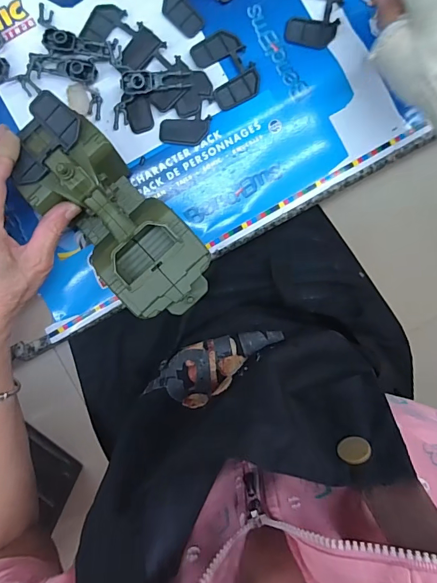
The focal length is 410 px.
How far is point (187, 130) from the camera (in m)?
0.378
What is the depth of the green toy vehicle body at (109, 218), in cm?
33.5
